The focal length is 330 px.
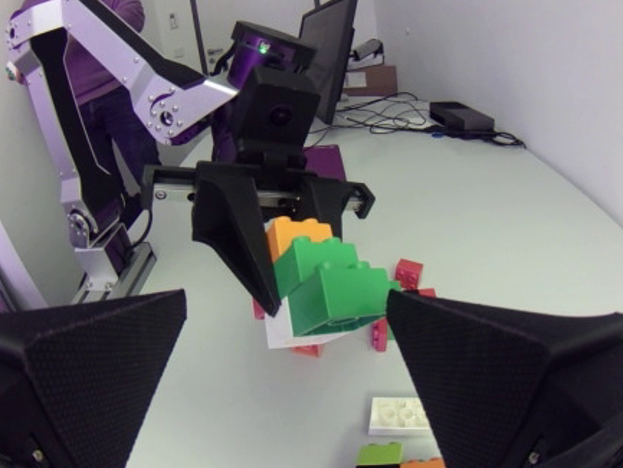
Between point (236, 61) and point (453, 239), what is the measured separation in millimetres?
399

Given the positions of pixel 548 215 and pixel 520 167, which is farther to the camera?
pixel 520 167

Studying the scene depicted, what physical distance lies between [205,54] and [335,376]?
274.4 centimetres

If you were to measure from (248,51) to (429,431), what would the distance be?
1.198 ft

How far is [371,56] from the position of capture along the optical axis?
1.200 meters

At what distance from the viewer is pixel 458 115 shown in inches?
33.86

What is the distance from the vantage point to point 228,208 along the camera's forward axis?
0.167 m

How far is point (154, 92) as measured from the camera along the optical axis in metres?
0.239

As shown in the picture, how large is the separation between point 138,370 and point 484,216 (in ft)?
1.862

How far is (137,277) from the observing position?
438 millimetres

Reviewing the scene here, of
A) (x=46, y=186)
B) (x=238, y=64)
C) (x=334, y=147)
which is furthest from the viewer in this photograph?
(x=46, y=186)

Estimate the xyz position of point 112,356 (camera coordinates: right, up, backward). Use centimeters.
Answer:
(-4.5, -2.9, -6.2)

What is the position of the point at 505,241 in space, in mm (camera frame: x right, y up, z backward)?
(309, -16, -455)

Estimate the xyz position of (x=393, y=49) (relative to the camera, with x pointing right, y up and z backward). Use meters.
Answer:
(0.576, 1.236, -1.921)

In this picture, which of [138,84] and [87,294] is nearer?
[138,84]

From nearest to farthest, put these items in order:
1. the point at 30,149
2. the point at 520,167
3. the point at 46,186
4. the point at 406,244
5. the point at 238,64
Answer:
1. the point at 238,64
2. the point at 406,244
3. the point at 520,167
4. the point at 30,149
5. the point at 46,186

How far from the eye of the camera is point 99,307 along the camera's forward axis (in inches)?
2.56

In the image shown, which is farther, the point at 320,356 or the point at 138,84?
the point at 320,356

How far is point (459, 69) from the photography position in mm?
1092

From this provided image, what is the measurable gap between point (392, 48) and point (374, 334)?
7.147 feet

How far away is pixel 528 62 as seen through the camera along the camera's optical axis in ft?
2.151

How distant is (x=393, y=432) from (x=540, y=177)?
66.4cm

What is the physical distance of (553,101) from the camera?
60.4 cm
